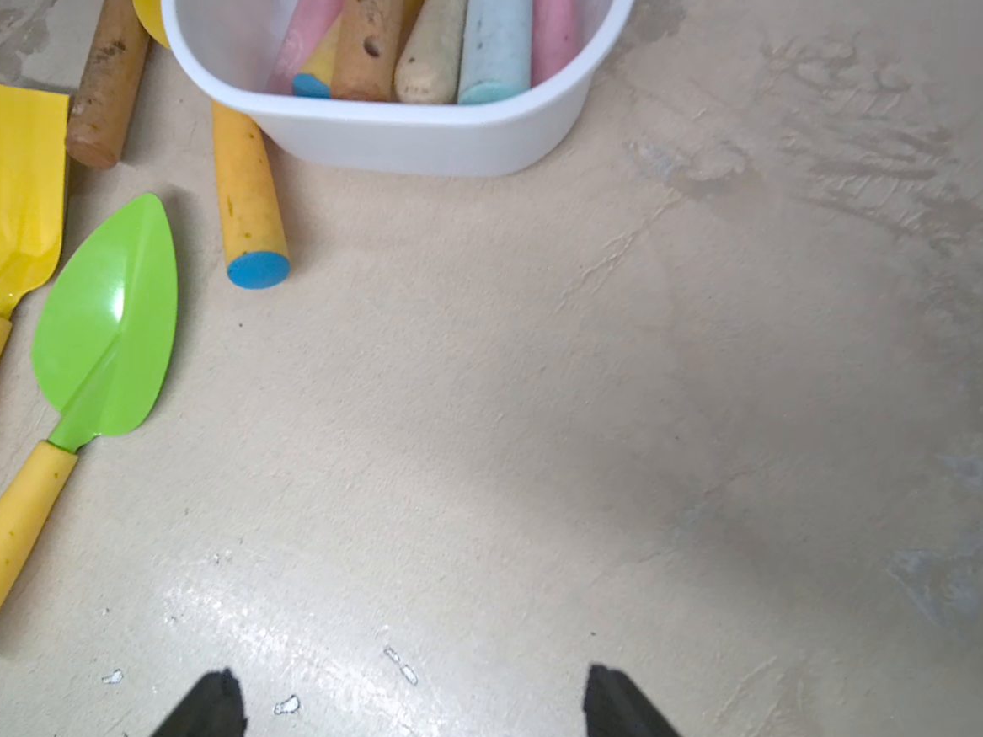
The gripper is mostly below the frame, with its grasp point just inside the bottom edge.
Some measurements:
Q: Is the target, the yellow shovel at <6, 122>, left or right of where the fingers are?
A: left
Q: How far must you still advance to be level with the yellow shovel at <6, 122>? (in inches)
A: approx. 9.1 inches
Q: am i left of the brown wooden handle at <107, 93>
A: no
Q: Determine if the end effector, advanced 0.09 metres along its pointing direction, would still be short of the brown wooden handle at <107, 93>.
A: yes
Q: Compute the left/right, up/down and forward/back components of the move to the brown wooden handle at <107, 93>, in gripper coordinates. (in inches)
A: left by 5.4 inches, then up by 3.3 inches, then forward by 8.6 inches
